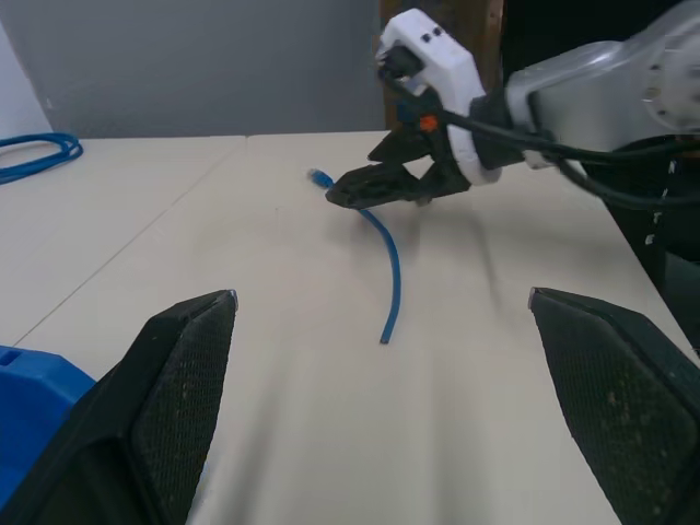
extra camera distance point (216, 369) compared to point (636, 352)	2.1 cm
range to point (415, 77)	27.3 cm
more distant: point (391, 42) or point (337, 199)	point (337, 199)
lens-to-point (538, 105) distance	24.5 cm
